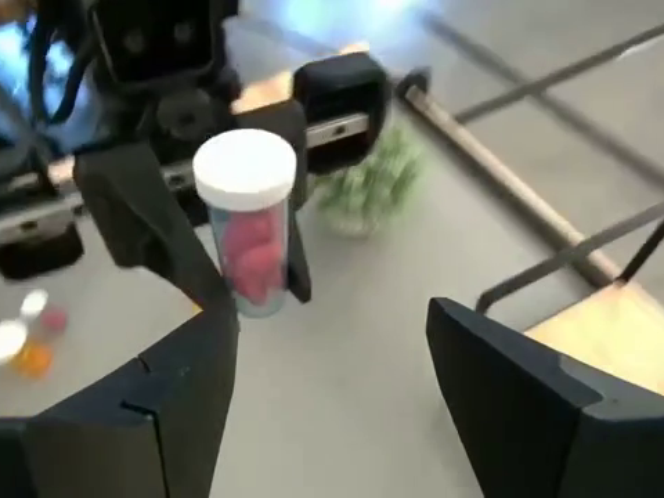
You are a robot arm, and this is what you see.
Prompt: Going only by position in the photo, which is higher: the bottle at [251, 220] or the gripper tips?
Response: The bottle at [251, 220].

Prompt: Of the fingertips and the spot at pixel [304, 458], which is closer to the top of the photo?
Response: The fingertips.

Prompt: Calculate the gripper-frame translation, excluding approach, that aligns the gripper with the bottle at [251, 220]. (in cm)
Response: Left 2 cm, then up 2 cm.

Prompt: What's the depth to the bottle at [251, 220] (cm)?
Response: 11 cm.

